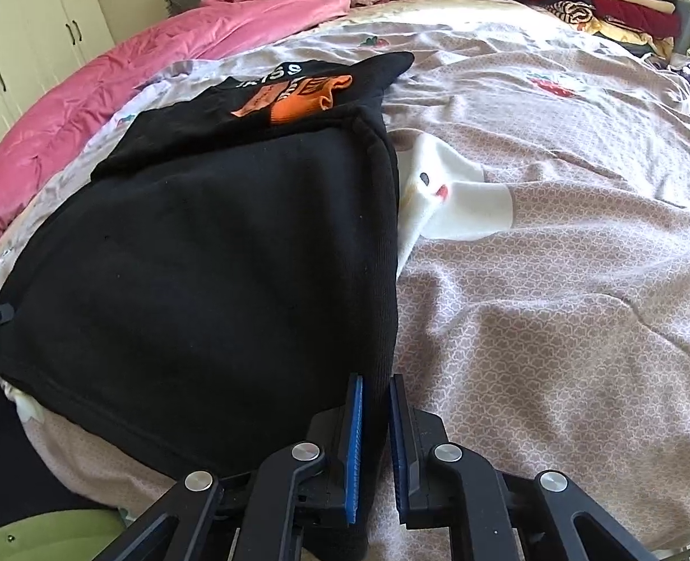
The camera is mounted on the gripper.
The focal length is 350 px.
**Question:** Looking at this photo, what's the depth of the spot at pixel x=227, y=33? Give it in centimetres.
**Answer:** roughly 79.9 centimetres

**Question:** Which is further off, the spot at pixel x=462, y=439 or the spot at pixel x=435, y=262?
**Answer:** the spot at pixel x=435, y=262

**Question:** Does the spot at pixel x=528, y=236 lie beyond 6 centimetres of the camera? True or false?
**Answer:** true

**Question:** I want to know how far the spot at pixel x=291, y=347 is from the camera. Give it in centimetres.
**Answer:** roughly 14.4 centimetres

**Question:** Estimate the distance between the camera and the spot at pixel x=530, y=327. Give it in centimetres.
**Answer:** roughly 11.4 centimetres

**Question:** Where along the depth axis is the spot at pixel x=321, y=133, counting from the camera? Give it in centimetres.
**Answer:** roughly 24.1 centimetres

